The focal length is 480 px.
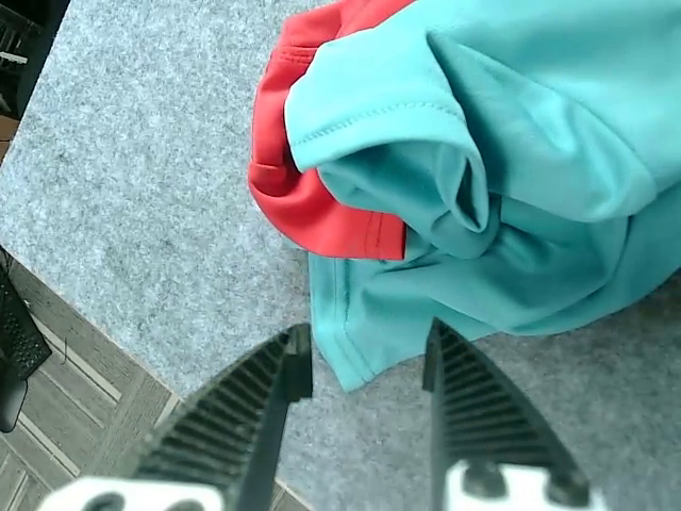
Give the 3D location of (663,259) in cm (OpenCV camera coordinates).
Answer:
(12.7, 0.1, 18.9)

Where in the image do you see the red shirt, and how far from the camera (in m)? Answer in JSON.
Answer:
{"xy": [320, 201], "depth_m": 0.224}

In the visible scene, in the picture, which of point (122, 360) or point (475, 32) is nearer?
point (475, 32)

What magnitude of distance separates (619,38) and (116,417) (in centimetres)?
130.6

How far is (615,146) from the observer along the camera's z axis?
0.490ft

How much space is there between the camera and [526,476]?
3.01 inches

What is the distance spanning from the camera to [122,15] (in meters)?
0.320

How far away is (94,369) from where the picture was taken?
1.216 meters

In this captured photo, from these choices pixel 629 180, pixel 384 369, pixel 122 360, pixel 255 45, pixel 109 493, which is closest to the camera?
pixel 109 493

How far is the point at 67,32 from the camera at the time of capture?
336 millimetres

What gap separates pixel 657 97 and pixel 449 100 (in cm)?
6.7

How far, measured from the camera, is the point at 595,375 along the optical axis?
221 millimetres

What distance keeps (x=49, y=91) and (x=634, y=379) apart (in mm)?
398

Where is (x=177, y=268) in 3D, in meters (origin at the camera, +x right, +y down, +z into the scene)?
(-0.102, 0.007, 0.302)

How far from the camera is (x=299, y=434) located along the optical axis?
270 millimetres

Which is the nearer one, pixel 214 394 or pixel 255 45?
pixel 214 394

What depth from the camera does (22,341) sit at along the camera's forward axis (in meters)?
1.261

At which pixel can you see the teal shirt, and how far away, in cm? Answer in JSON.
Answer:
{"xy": [510, 159], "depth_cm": 15.5}

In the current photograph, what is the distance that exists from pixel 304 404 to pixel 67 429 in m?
1.237
